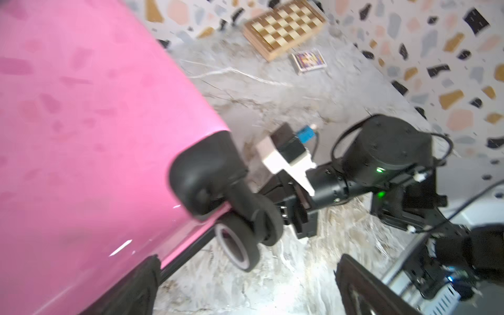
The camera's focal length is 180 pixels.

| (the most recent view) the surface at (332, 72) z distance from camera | 54 centimeters |
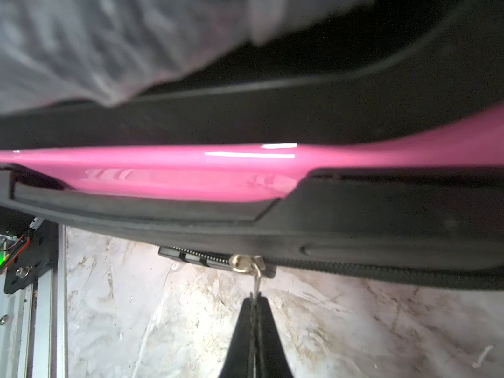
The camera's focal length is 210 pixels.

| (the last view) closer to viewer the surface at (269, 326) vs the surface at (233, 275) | The surface at (269, 326) |
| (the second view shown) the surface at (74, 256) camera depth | 29 centimeters |
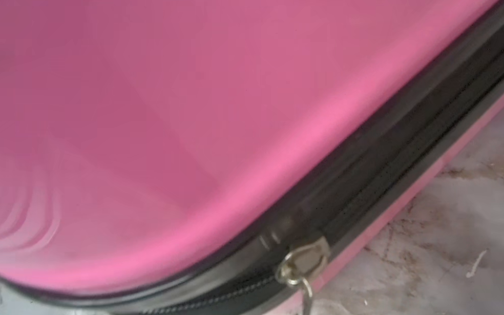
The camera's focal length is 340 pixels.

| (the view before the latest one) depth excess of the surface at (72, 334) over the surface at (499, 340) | 10 centimeters |
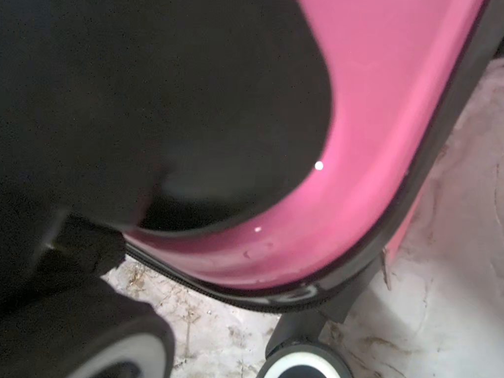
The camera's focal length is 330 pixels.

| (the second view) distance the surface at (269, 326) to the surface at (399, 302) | 14 centimeters |
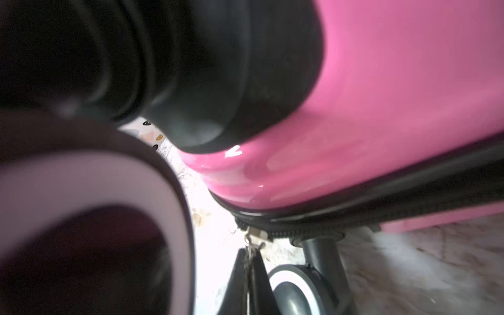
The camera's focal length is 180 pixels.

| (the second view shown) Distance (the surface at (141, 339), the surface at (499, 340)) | 28 centimeters |
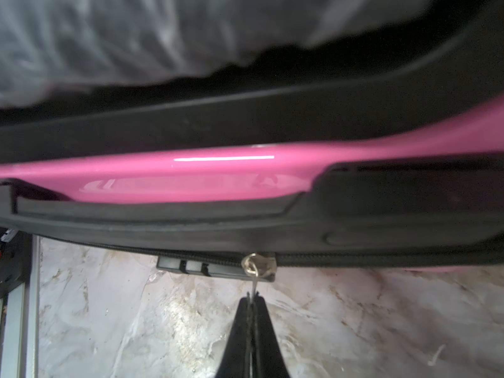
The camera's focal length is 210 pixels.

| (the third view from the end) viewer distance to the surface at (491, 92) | 22 centimeters |
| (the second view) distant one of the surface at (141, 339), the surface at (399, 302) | The surface at (141, 339) |
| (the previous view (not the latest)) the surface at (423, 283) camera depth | 12 centimeters |
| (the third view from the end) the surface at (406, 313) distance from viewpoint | 19 centimeters |
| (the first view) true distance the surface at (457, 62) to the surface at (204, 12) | 68 centimeters |
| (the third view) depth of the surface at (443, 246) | 19 centimeters |
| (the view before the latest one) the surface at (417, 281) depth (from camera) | 12 centimeters |
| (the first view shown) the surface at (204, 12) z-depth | 50 centimeters |
